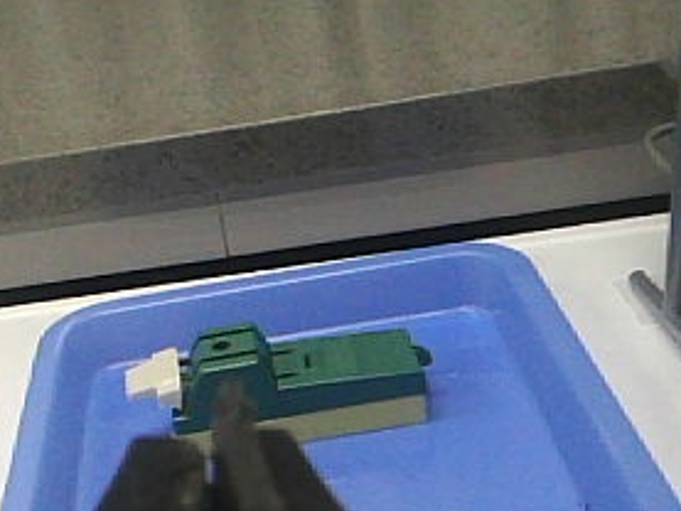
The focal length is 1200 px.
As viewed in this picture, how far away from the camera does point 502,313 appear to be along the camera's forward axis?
2.058ft

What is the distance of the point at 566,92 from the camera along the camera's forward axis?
2.270ft

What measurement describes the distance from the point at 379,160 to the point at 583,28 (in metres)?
0.160

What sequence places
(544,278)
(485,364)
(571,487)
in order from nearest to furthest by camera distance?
(571,487) < (485,364) < (544,278)

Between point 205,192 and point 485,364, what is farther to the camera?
point 205,192

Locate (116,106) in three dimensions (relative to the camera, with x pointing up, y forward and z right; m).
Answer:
(0.095, 0.757, -0.142)

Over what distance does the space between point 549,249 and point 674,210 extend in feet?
0.480

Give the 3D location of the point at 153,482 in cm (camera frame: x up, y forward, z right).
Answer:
(-2.0, 10.5, -1.6)

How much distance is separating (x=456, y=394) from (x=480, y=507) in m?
0.087

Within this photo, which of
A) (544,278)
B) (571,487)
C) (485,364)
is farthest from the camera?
(544,278)

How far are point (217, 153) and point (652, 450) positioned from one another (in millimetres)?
296

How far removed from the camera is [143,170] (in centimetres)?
70.0

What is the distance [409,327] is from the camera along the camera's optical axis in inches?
25.47

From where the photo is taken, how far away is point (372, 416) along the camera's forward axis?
561mm

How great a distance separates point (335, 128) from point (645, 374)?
221mm

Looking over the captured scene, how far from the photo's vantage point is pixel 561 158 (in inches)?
28.24

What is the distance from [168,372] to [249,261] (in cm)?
19.3

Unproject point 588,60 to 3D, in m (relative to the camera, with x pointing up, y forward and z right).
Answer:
(0.111, 0.704, 0.139)

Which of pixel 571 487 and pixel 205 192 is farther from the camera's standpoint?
pixel 205 192

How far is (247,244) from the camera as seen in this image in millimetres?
735

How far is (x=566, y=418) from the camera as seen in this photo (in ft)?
1.745

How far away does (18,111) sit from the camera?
0.776 m

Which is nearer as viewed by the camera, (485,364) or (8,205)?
(485,364)
